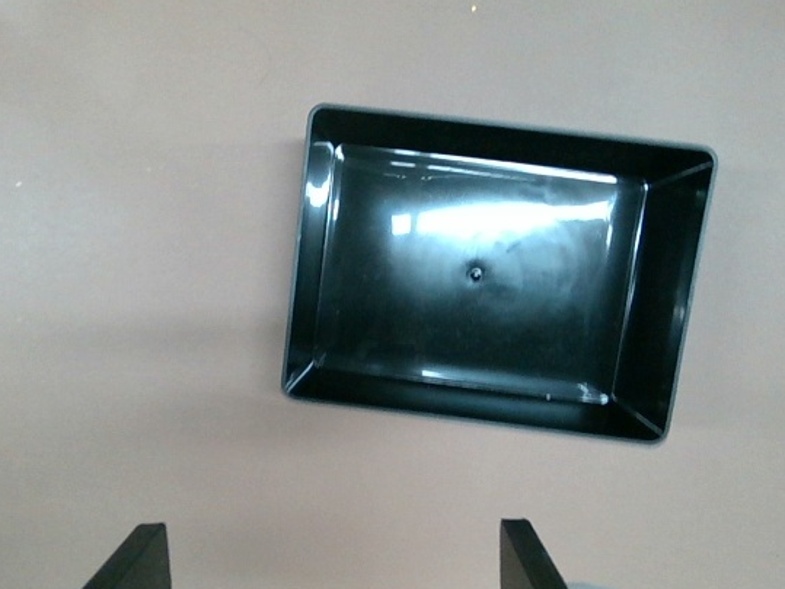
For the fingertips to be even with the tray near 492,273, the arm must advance 389 millimeters.
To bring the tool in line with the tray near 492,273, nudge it right.
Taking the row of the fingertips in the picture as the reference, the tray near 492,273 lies above it.
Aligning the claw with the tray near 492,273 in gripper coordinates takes 131 millimeters to the right and 66 millimeters up.
